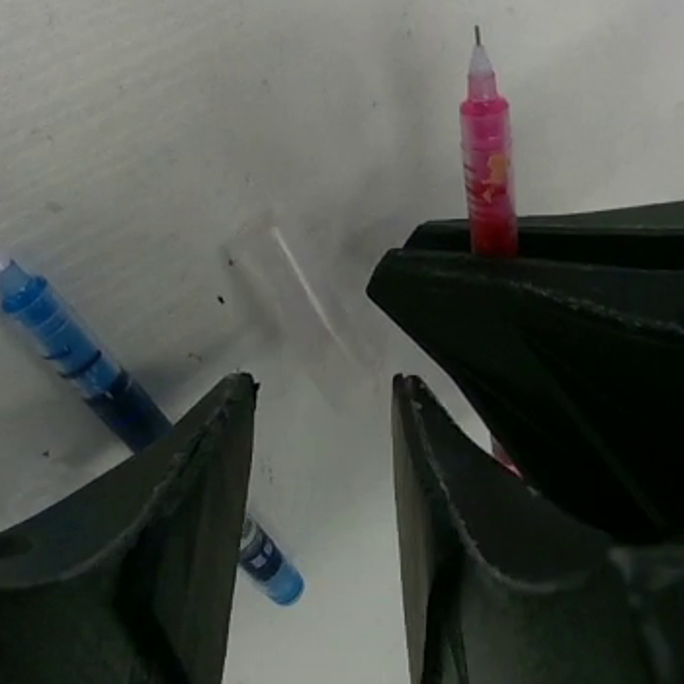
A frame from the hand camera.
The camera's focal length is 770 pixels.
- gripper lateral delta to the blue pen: Left by 4 centimeters.
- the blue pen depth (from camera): 15 centimeters.
